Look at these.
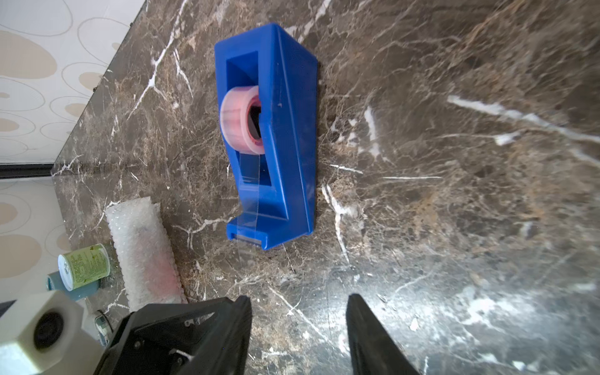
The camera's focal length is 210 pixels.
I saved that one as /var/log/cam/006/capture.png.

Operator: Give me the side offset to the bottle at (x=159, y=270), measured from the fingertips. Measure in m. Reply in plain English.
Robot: I need to move sideways to line up with the bottle at (x=159, y=270), and the move is 0.209 m left.
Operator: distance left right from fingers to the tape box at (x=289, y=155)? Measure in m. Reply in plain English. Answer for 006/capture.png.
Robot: The off-center distance of the tape box at (x=289, y=155) from the gripper centerline is 0.008 m left.
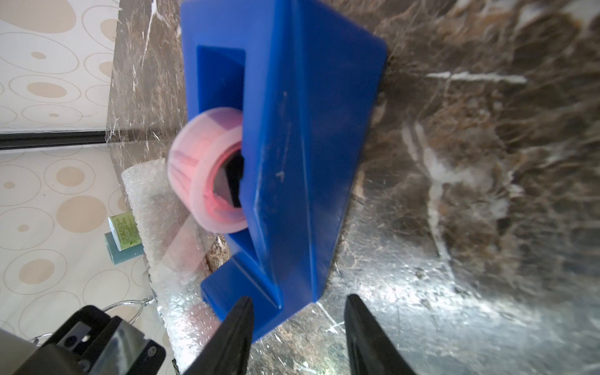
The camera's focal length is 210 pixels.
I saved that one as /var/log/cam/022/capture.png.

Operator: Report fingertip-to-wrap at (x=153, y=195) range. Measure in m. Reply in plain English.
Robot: The separation between the fingertips and the wrap at (x=153, y=195) measures 0.250 m.
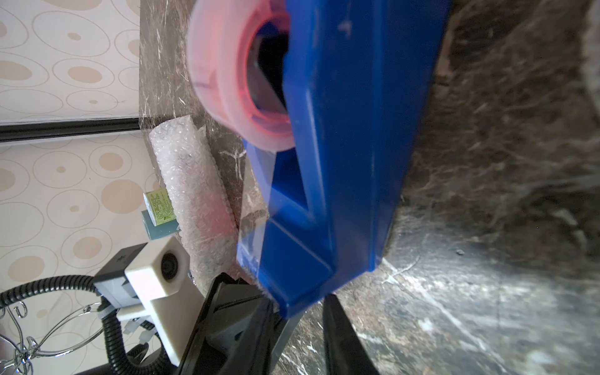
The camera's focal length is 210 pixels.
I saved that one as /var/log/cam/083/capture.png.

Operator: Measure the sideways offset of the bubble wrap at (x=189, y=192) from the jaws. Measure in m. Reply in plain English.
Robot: The sideways correction needed to align the end effector with the bubble wrap at (x=189, y=192) is 0.132 m left.
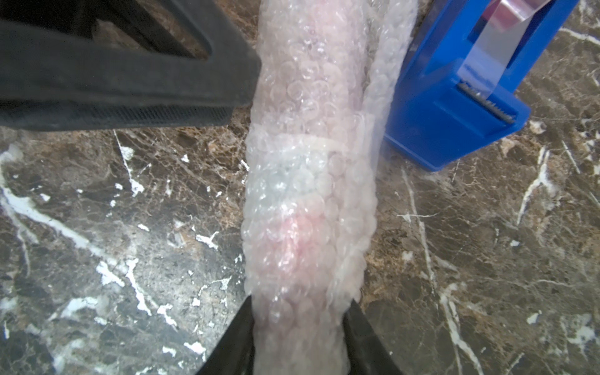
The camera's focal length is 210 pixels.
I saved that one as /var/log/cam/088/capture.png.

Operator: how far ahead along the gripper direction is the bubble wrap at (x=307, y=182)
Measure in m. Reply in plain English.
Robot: Along the tool axis, the bubble wrap at (x=307, y=182) sits beyond the tool tip by 0.015 m.
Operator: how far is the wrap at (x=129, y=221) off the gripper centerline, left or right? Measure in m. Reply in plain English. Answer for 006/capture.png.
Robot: The TCP must translate sideways to align with the wrap at (x=129, y=221), by 0.248 m left.
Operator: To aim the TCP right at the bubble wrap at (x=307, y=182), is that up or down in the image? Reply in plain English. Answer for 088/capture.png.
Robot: Aiming the end effector at the bubble wrap at (x=307, y=182) requires, in the camera image, a move up.
